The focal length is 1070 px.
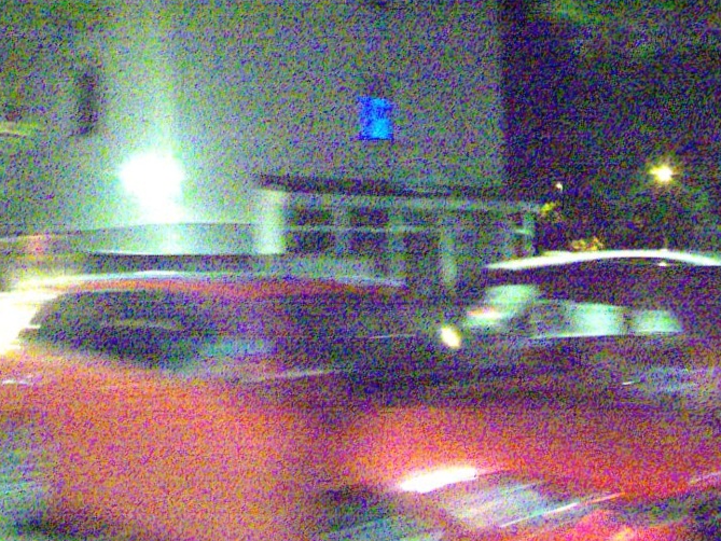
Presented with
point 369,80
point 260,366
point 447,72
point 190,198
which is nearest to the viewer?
point 260,366

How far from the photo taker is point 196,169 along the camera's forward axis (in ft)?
61.5

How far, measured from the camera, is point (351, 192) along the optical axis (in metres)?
21.1

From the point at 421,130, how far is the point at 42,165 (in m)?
8.25

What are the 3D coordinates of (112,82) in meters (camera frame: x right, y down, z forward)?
(-4.61, -3.37, 19.39)

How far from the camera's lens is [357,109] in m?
22.2

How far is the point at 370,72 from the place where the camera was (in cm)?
2266

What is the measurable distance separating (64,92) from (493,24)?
10.7m

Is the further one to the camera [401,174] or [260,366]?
[401,174]

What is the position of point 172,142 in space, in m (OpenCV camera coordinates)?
(-3.28, -2.15, 18.35)

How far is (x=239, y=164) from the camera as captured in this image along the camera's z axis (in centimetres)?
1959

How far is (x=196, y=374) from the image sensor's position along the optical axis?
4933 mm

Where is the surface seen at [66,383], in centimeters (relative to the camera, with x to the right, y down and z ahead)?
(-156, 58, 553)

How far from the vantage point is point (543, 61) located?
32.5 m

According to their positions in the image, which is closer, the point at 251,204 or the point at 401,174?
the point at 251,204

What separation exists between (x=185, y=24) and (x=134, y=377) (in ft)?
47.2

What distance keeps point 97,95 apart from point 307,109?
4117mm

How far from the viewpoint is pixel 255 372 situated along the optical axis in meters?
4.38

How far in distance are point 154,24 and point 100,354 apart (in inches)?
547

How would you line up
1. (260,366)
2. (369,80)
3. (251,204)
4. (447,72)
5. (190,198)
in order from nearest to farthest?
(260,366), (190,198), (251,204), (369,80), (447,72)

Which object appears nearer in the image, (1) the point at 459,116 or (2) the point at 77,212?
(2) the point at 77,212

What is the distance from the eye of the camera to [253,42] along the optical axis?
1987cm

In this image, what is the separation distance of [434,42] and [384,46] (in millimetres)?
1846
